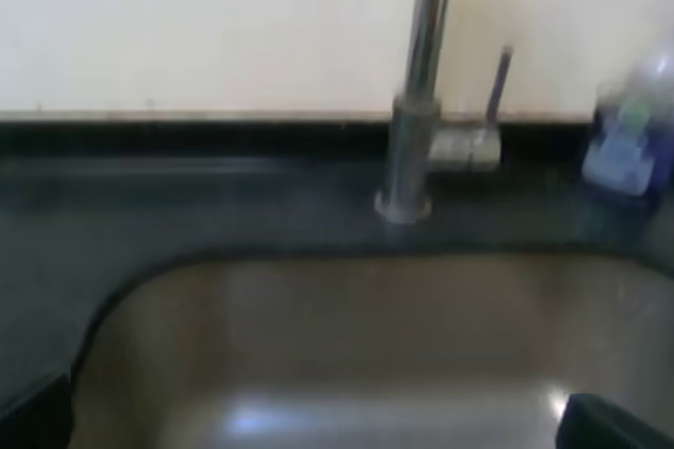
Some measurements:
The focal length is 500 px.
Prompt: Were the soap bottle at pixel (647, 113) swapped with the faucet at pixel (428, 148), would the soap bottle at pixel (647, 113) move toward the left side of the frame?
Response: yes

Prompt: If the centre marker had to be moved to sit on the soap bottle at pixel (647, 113), should the marker go right or left?
Response: right

